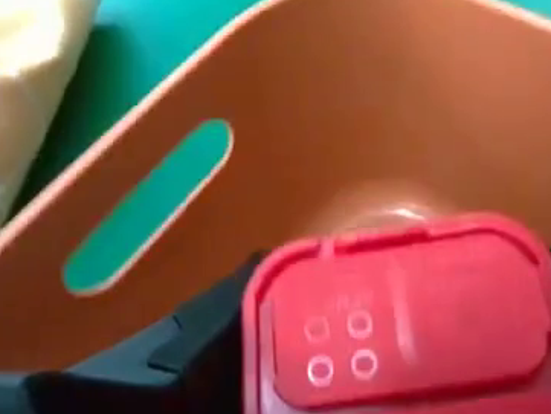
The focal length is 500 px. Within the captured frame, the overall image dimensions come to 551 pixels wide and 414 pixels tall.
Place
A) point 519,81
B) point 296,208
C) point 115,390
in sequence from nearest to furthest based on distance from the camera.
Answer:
point 115,390 < point 519,81 < point 296,208

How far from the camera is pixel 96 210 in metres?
0.104

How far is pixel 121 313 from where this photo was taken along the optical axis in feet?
0.389

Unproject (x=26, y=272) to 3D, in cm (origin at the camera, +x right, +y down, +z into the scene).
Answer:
(-4.4, 1.2, 9.9)

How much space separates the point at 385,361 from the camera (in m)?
0.065

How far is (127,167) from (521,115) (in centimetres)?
8.7

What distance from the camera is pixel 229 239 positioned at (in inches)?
5.29

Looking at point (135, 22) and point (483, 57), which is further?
point (135, 22)

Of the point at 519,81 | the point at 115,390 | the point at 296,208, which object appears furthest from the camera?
the point at 296,208

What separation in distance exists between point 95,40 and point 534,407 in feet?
0.774

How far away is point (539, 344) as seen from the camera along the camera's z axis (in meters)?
0.061

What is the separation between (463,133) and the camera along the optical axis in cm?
12.5

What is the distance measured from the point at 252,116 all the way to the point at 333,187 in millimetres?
44

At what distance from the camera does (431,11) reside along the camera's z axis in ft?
0.342

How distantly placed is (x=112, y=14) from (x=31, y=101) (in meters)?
0.081

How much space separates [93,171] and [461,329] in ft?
0.240

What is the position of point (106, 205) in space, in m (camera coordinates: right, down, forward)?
(-0.033, 0.000, 0.105)

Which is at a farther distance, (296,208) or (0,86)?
(0,86)

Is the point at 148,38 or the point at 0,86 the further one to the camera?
the point at 148,38

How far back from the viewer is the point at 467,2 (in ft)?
0.320

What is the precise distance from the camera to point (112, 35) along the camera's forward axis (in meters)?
0.238

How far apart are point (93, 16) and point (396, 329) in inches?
8.21

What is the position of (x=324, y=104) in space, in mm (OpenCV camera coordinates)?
(13, -27, 130)
